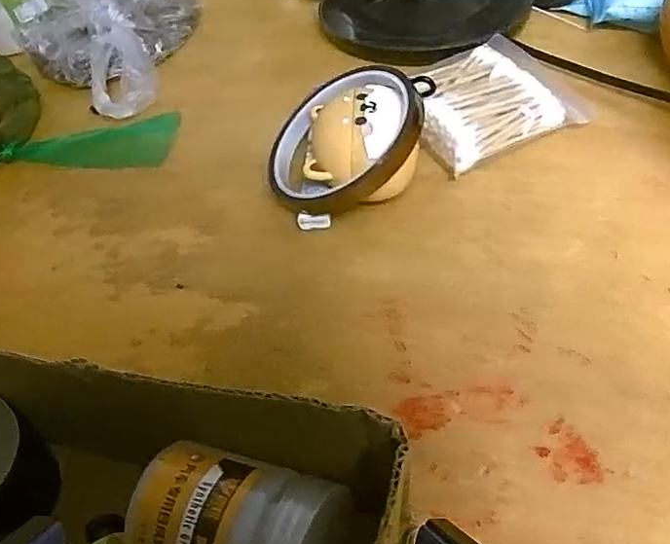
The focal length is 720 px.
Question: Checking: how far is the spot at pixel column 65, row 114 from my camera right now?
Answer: Its depth is about 41.1 cm.

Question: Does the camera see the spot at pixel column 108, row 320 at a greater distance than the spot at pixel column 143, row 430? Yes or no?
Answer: yes

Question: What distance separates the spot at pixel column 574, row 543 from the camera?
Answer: It's about 24.7 cm away.

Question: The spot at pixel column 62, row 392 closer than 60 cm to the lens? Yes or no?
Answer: yes

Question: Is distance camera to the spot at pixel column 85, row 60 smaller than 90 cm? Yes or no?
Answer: yes

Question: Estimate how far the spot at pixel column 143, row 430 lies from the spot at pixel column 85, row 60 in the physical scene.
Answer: Somewhere around 26.5 cm.

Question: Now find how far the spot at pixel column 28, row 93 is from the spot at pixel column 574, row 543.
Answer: That's roughly 38.0 cm.

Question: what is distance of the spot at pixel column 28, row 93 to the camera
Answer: Somewhere near 40.9 cm.

